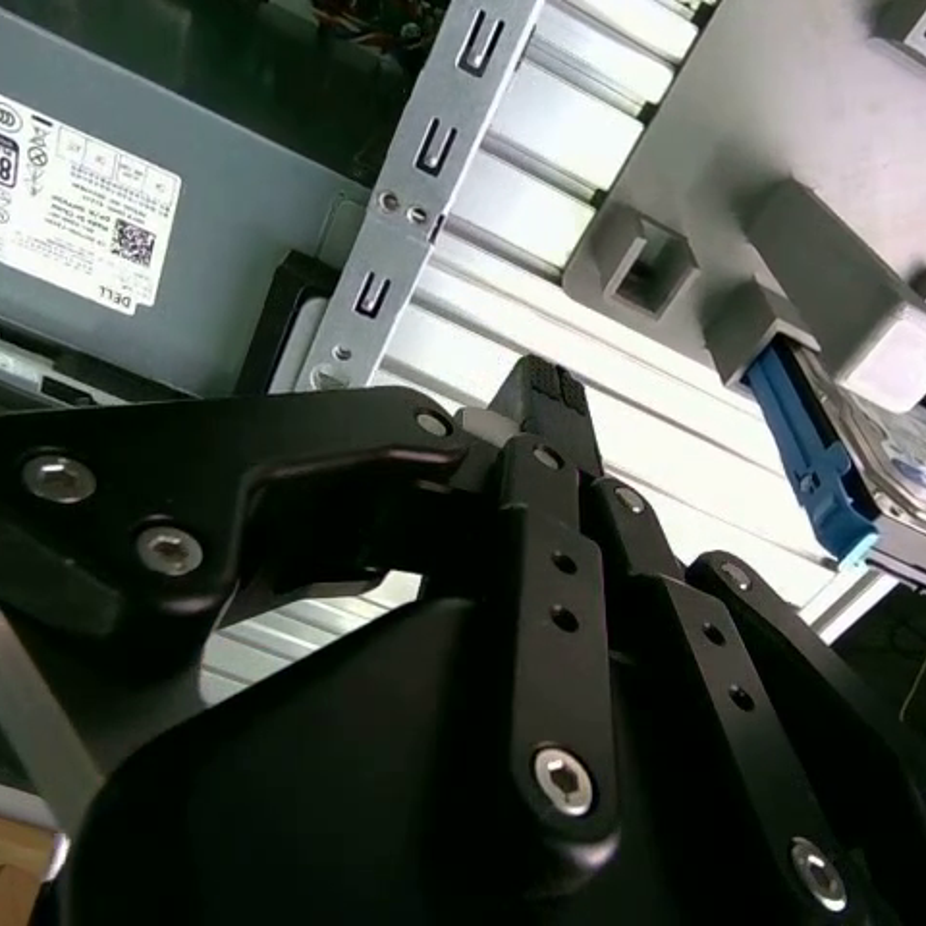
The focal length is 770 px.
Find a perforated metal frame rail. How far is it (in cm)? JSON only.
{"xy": [483, 39], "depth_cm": 14.9}
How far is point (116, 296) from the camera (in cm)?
20.1
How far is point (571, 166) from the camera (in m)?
0.328
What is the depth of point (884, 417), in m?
0.300
